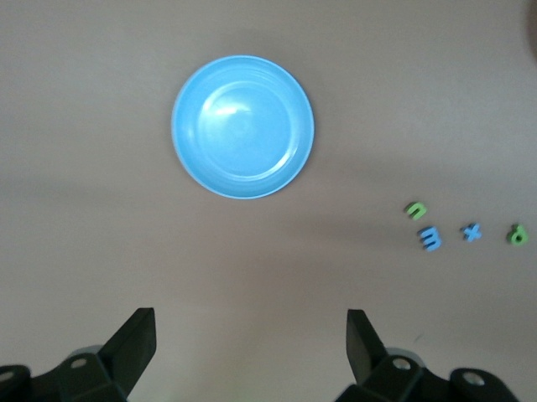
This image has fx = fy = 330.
Question: How far are the fingers' ends from the blue plate at (x=243, y=115)? (in m)
Answer: About 0.365 m.

